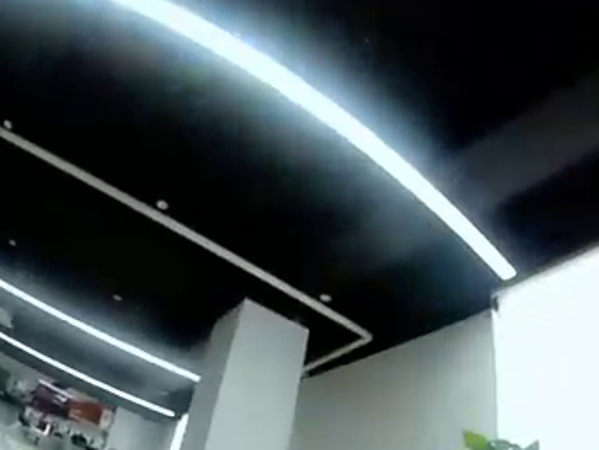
Would you say pixel (464, 310) sits under 1 m away from the camera? Nope.
How far into the scene is pixel (134, 267), counting from the camera? 3.23 m.
For my depth test, please say which of pixel (503, 274) and pixel (96, 260) is the farther object. Pixel (96, 260).
What is the distance between pixel (464, 310) and pixel (134, 267), measured point to point? 2.85 m.
In three-dimensional space, how far apart are pixel (96, 260) and pixel (447, 289)? 3.12 m.
